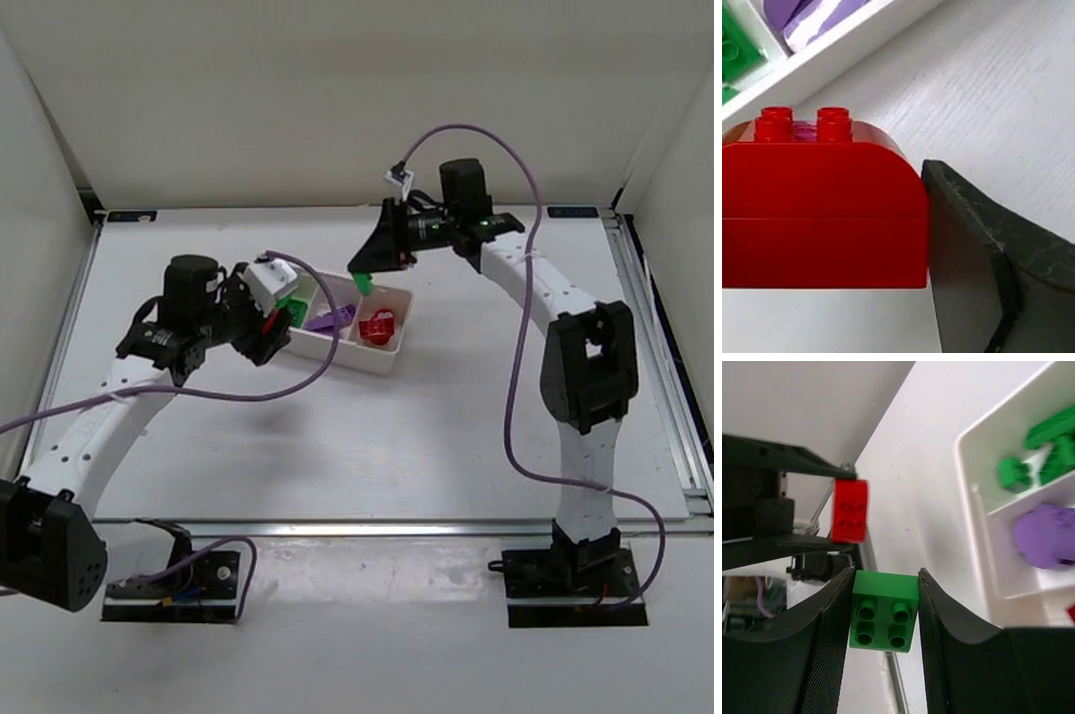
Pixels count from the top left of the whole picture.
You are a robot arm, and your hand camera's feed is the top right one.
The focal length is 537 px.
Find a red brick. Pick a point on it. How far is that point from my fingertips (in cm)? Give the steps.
Where the fingertips would meet: at (804, 172), depth ≈ 14.9 cm
Red brick: at (803, 214), depth ≈ 13.3 cm
Forward = object depth − fingertip depth = 13.3 − 14.9 = -1.6 cm
Right of the fingertips ≈ 0.0 cm
Down from the fingertips ≈ 0.9 cm
Distance = √(forward² + right² + down²) = √((-1.6)² + 0.0² + 0.9²) = 1.8 cm
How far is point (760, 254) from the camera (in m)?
0.134
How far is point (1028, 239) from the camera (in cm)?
8.9
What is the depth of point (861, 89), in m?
0.345
